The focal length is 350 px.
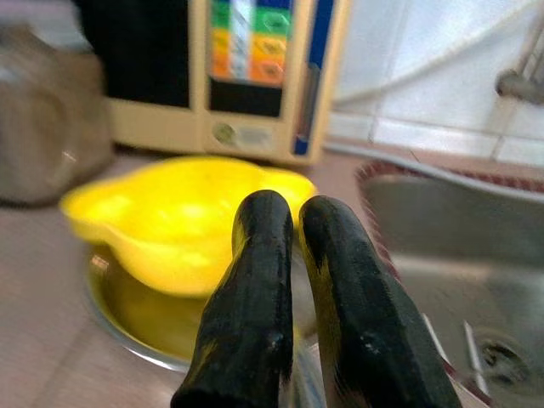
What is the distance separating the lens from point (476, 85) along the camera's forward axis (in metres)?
0.47

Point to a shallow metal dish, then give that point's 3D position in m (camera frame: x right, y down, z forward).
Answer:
(127,311), at (-0.081, 0.059, 0.187)

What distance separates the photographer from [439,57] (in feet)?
1.47

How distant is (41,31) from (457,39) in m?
0.46

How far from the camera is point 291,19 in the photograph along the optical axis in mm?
285

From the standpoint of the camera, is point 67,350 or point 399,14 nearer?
point 67,350

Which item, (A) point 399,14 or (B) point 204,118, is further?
(A) point 399,14

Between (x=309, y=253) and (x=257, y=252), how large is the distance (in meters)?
0.02

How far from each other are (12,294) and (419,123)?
49.9 centimetres

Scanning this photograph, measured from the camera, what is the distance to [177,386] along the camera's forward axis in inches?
6.64

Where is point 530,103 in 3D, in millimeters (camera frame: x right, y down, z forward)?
(358, -141, 474)

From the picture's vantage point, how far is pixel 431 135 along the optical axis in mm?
503

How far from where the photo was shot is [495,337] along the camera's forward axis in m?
0.44

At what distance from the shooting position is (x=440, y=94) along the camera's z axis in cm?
47.3

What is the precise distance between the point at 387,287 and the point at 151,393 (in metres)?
0.15

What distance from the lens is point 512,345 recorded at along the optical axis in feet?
1.42

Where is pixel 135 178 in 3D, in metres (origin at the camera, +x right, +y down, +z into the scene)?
(-0.094, -0.018, 0.229)

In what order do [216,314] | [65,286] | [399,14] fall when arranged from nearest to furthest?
[216,314], [65,286], [399,14]
